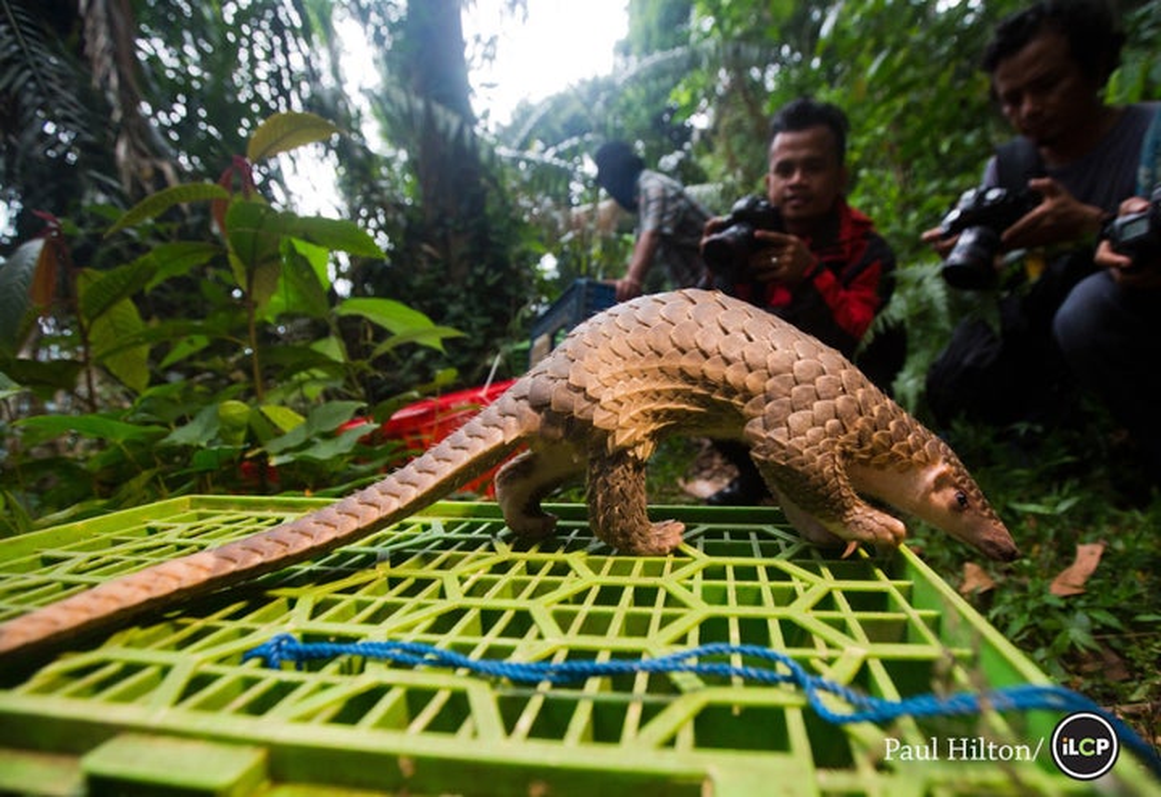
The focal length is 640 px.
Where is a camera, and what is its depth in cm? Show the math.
Pixel: (981, 233)
Opposite edges: (950, 284), (1007, 189)
Size in pixels = sqrt((1007 - 950)^2 + (284 - 189)^2) = 111 px
Physical size: about 16.0 cm
Distance = focal length * physical size / size in pixels = 640 * 16.0 / 111 = 92.3 cm
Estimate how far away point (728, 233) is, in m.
0.900
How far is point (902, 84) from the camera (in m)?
1.348
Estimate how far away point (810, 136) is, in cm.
100.2
